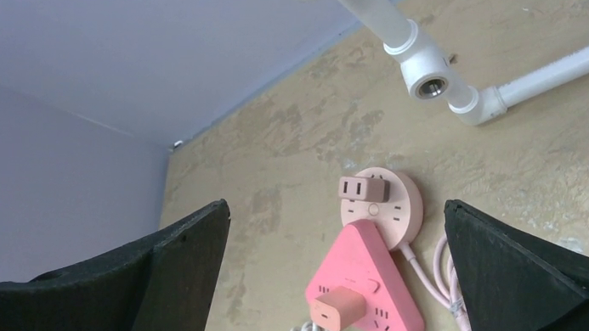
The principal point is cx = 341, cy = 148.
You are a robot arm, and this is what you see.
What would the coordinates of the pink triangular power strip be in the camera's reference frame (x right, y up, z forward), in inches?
(0.7, -5.1, 15.7)

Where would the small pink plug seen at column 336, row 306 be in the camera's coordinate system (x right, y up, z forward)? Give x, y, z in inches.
(-0.2, -6.3, 14.7)

